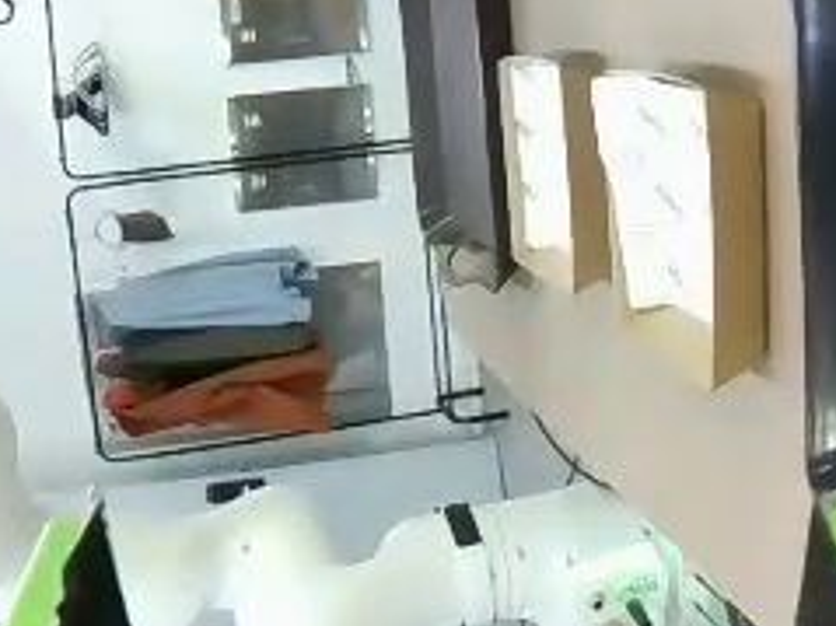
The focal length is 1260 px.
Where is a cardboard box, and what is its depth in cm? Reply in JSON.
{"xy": [564, 173], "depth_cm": 75.6}
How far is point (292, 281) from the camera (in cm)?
469.0
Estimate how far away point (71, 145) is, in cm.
443.9
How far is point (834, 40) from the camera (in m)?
0.459
